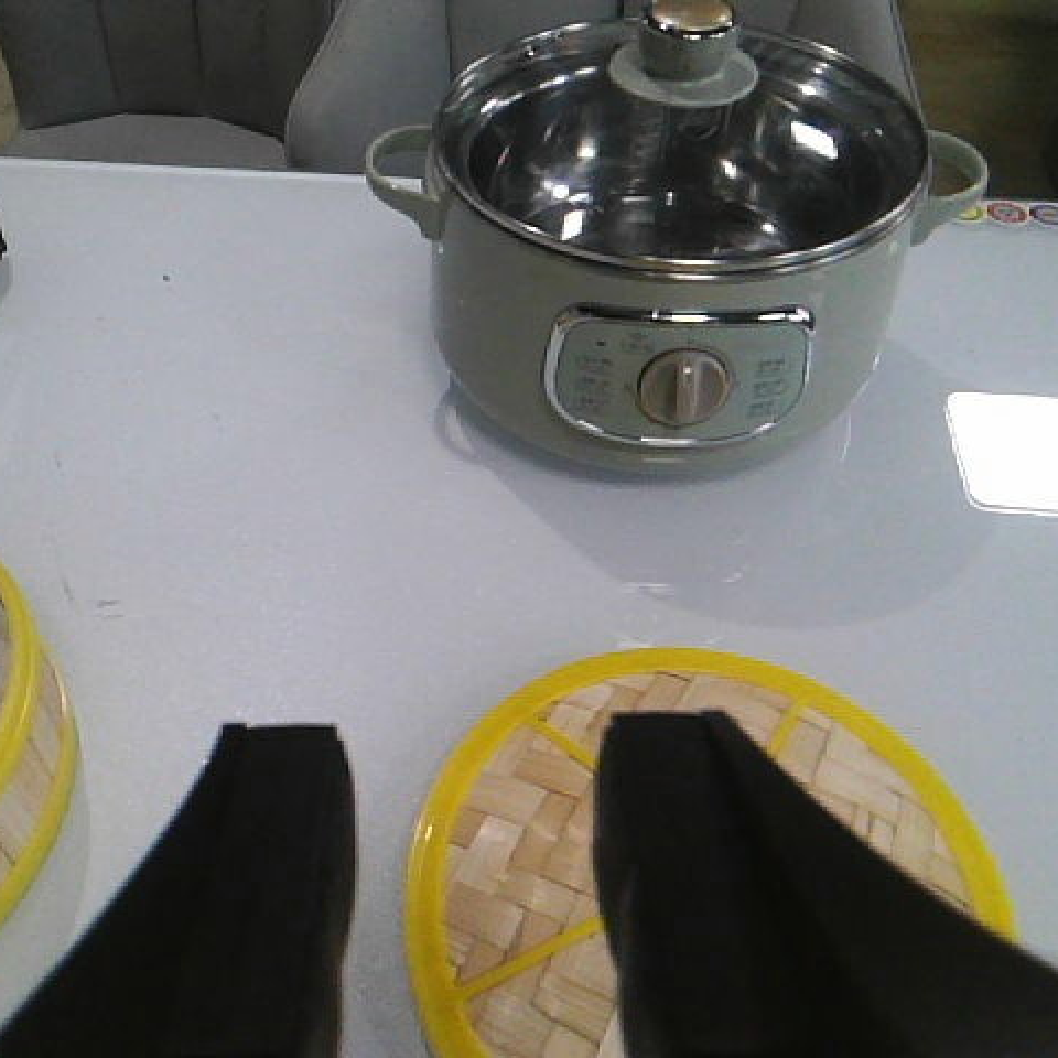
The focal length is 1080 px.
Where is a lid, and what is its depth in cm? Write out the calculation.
Position in the image: (750, 122)
Opposite edges: (435, 136), (924, 136)
Apparent size = 924 - 435 = 489 px
Real size ≈ 23.6 cm
Distance from the camera = focal length * real size / apparent size = 1080 * 23.6 / 489 = 52.1 cm
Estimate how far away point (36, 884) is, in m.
0.423
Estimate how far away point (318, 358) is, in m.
0.645
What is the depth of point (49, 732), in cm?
43.0
